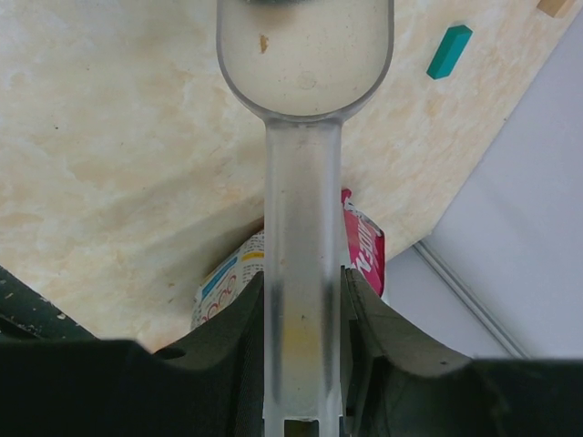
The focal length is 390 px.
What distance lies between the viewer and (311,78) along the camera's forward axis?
11.0cm

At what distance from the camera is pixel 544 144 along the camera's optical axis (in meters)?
0.636

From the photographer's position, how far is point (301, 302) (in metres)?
0.122

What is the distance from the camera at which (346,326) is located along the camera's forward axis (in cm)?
10.5

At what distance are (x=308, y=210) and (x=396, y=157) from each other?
435 mm

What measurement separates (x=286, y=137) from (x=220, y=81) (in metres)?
0.169

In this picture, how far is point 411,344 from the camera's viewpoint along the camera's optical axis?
78mm

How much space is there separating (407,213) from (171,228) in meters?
0.517

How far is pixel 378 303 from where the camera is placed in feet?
0.346

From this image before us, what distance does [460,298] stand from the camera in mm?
971

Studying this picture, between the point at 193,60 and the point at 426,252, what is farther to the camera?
the point at 426,252

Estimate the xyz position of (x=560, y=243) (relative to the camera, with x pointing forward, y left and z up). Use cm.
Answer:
(68.7, -48.8, -4.5)

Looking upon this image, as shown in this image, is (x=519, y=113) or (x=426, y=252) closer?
(x=519, y=113)

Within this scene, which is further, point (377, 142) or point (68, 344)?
point (377, 142)

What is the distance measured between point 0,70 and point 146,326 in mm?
352

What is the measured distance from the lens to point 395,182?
1.940ft

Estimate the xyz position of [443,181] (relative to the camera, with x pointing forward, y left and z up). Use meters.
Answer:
(0.731, -0.287, 0.070)

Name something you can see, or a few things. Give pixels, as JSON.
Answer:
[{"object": "clear plastic scoop", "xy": [301, 256]}]
